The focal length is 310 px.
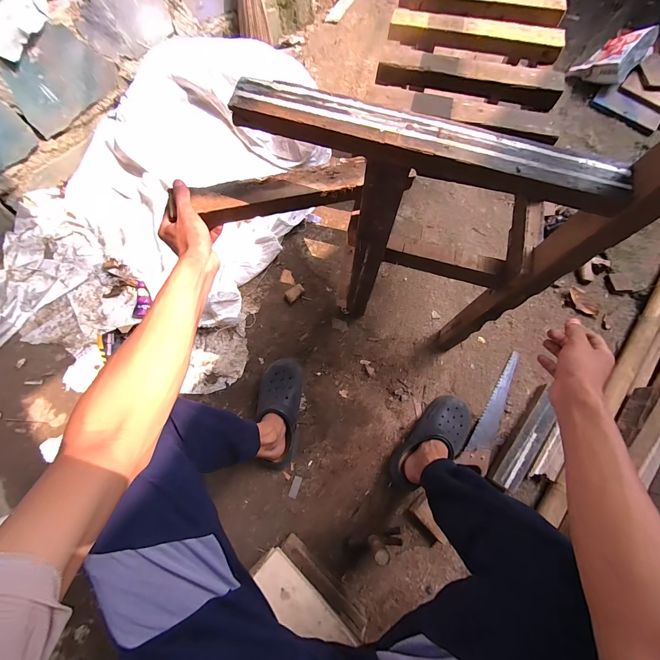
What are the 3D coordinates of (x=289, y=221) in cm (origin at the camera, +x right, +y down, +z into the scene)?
(-12.5, -33.7, 96.0)

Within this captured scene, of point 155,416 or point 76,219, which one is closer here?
point 155,416

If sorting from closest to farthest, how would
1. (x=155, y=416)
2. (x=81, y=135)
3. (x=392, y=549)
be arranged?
(x=155, y=416) < (x=392, y=549) < (x=81, y=135)

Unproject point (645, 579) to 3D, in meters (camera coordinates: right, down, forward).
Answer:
(0.253, 0.200, 0.247)

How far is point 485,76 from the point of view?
591 millimetres

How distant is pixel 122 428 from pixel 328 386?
0.60 meters

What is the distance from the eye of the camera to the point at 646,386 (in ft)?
2.63

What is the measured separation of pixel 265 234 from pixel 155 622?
33.53 inches

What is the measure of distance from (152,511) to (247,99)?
494 millimetres

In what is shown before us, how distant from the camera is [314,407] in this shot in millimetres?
856

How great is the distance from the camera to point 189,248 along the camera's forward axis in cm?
42.4

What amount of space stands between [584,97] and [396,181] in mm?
1305

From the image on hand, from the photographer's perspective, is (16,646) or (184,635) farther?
(184,635)

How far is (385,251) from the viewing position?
1.920 ft

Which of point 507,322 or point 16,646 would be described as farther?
point 507,322

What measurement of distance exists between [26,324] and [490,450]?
1.35 m

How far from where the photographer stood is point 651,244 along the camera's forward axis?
97.8 centimetres

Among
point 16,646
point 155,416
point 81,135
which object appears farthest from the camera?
point 81,135

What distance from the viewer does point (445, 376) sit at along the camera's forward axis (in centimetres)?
87.0

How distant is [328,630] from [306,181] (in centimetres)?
71.2

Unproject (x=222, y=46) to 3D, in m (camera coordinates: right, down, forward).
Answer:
(-0.355, -0.935, 1.016)

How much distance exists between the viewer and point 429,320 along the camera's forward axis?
91.1cm

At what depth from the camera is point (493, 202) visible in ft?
3.38
